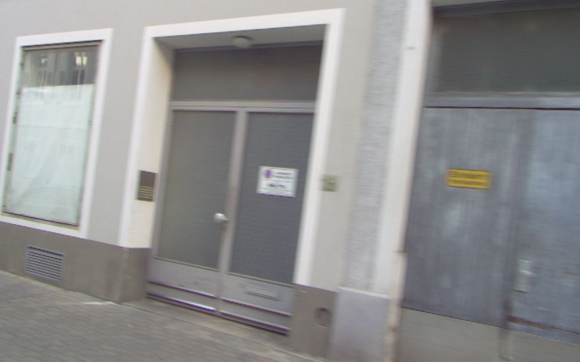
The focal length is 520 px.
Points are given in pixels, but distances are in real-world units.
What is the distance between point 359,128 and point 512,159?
1341 mm

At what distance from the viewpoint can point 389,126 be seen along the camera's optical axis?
498cm

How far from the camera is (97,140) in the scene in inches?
262

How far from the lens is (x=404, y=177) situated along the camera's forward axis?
16.0ft

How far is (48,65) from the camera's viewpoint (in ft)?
26.0

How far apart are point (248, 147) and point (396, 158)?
1.84 metres

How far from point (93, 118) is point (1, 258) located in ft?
8.42

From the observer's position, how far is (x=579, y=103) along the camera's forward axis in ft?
14.9

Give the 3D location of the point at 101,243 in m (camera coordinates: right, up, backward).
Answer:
(-2.39, -0.76, -6.39)

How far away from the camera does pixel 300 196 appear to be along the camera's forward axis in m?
5.75

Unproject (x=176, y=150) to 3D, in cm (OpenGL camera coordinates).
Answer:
(-151, 39, -687)

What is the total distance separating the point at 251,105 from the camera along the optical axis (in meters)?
6.13

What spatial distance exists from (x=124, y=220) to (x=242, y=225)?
5.01ft

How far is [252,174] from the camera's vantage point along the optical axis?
19.8ft

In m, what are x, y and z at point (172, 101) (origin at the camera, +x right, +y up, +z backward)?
(-1.53, 0.98, -6.70)

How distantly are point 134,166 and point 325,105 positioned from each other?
2562 mm

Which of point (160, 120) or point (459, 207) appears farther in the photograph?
point (160, 120)

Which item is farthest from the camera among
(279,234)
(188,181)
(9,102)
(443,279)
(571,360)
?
(9,102)

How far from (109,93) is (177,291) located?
2598 millimetres

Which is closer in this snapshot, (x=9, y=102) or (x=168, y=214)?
(x=168, y=214)

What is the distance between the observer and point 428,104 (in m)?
5.04

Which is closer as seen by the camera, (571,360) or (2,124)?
(571,360)

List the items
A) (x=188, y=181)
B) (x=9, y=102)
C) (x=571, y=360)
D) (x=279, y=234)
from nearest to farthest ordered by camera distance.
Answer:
(x=571, y=360), (x=279, y=234), (x=188, y=181), (x=9, y=102)
